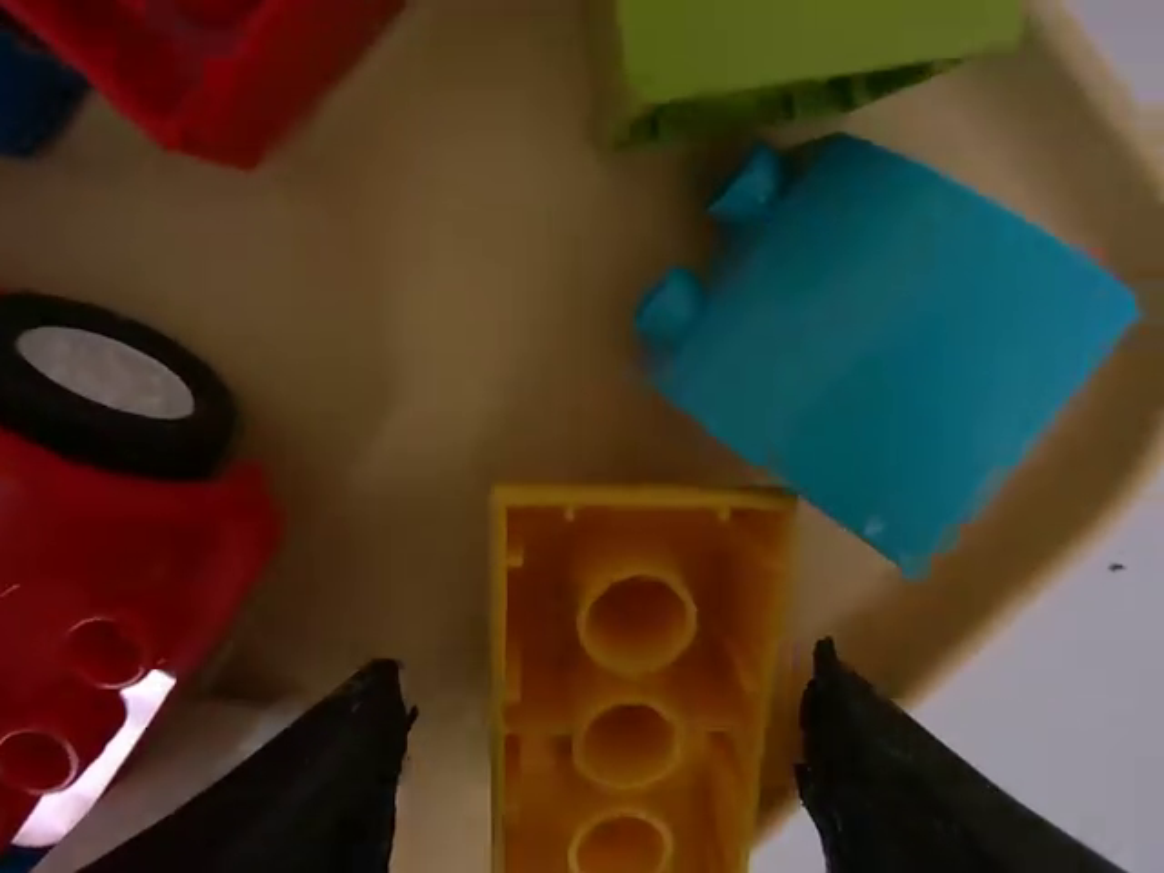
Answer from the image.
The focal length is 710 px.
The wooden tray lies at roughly 3.4 inches from the camera.
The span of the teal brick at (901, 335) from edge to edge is 1.6 inches.
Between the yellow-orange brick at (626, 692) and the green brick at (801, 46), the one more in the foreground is the green brick.
